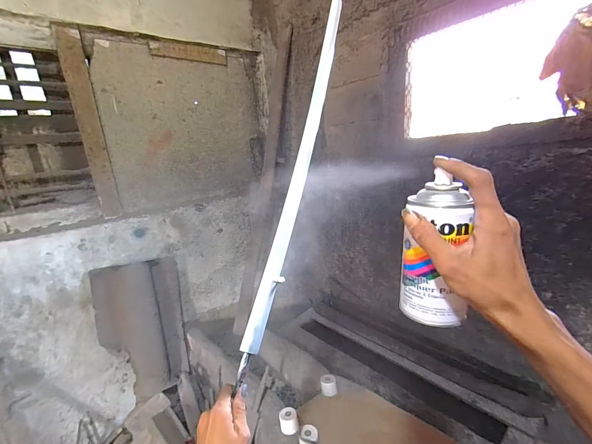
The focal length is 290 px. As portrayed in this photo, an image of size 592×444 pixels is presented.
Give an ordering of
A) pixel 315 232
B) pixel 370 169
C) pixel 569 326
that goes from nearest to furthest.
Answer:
pixel 569 326
pixel 370 169
pixel 315 232

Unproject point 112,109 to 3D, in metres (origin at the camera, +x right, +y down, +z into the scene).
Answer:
(-0.897, -0.546, 1.404)

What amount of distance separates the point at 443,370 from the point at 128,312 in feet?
5.16

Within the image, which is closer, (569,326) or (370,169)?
(569,326)

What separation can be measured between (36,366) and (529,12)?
96.15 inches

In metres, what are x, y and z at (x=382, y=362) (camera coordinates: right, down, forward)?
(0.471, 0.772, 1.618)

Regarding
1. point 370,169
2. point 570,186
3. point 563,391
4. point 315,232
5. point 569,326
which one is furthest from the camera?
point 315,232

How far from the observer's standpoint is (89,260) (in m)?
1.36

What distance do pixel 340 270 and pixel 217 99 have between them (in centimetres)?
133.8

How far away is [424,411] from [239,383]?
1.22m

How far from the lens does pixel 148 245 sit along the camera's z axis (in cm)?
153.4

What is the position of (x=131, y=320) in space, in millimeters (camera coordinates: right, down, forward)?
(-845, 505, 1447)

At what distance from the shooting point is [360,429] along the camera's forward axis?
3.374 feet

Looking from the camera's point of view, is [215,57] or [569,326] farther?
[215,57]

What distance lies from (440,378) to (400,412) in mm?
478

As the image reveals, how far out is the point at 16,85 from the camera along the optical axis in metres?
1.25

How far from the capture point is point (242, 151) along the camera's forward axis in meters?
1.93

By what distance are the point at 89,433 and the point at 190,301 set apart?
0.81 meters

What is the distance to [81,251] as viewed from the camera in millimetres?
1341

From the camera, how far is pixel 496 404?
4.015 feet

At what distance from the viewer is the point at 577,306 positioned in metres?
1.16

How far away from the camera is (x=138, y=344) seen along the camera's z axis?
1.46 m

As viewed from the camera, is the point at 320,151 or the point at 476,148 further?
the point at 320,151
